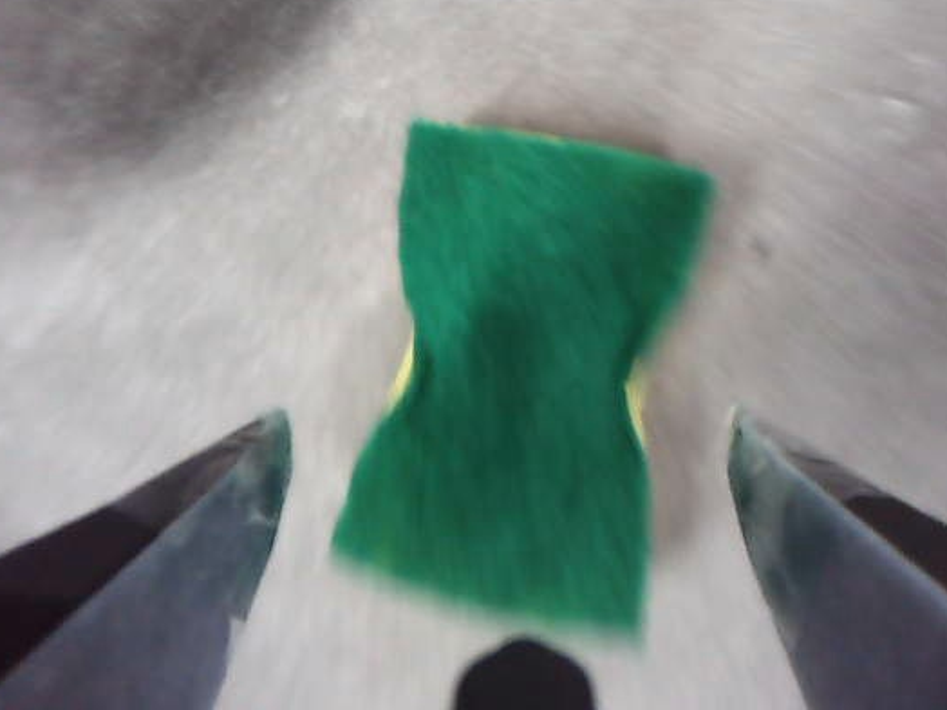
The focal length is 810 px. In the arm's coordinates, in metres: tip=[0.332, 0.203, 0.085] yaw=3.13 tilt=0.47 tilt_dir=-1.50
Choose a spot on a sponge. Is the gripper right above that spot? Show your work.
Sponge: pixel (499, 492)
Going straight down, the gripper lands at: (516, 413)
Offset right in the image: about -0.003 m
Offset up in the image: about -0.016 m
Image right, in the arm's axes = (cos(yaw), sin(yaw)) = (cos(3.13), sin(3.13)) = (-1.000, 0.012)
Image up, in the arm's axes = (-sin(yaw), cos(yaw)) = (-0.012, -1.000)
Move = offset right * image right + offset up * image up = -0.003 * (-1.000, 0.012) + (-0.016) * (-0.012, -1.000) = (0.003, 0.016) m
New position = tip + move = (0.332, 0.203) + (0.003, 0.016) = (0.335, 0.219) m
Length of the move = sqrt(0.003^2 + 0.016^2) = 0.016 m
Lined up (within 0.02 m)? 0.016 < 0.02, so yes
